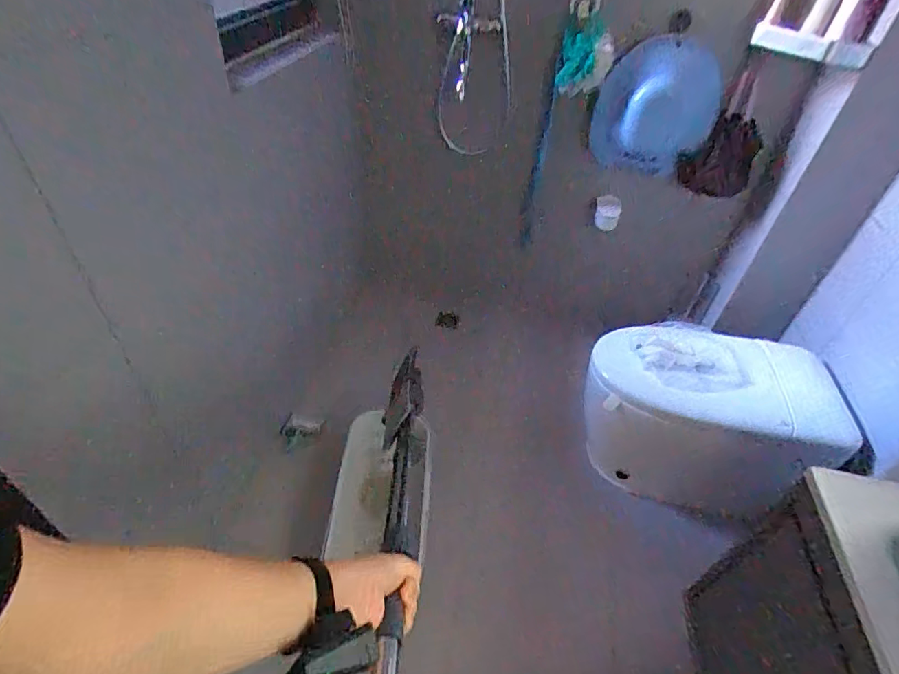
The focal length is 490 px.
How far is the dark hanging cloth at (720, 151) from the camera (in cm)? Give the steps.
Edges: (737, 112), (702, 195)
Physical size ≈ 27.3 cm
Size in pixels = √((737 - 702)² + (195 - 112)²) = 90 px
Depth = focal length · physical size / size in pixels = 490 · 27.3 / 90 = 148.6 cm
